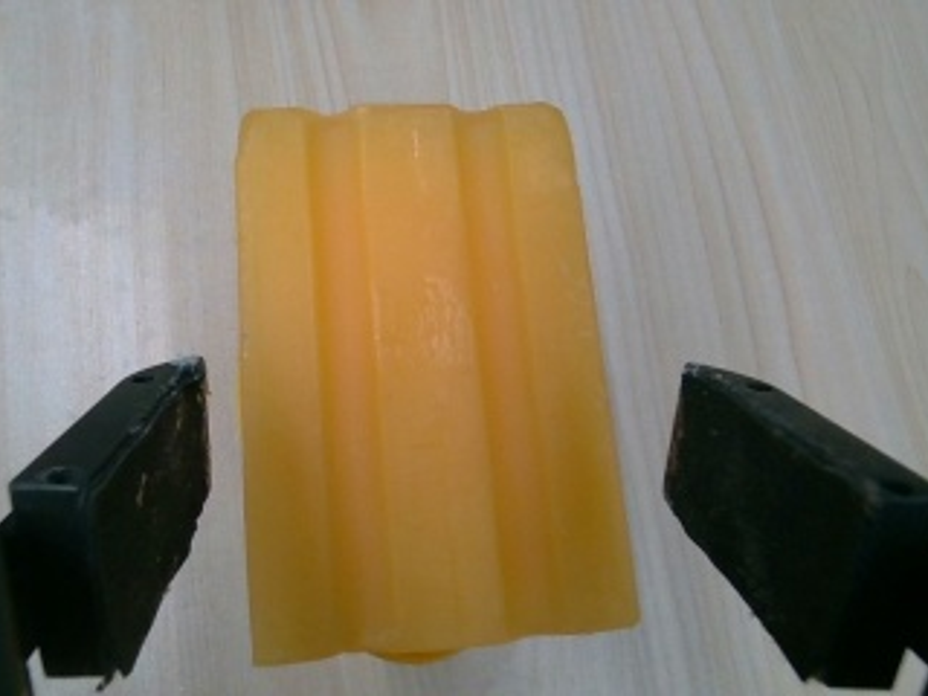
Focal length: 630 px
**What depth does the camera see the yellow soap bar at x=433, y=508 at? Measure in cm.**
11.5 centimetres

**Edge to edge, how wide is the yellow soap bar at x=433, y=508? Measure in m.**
0.069 metres

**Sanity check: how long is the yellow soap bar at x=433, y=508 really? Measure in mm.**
106 millimetres

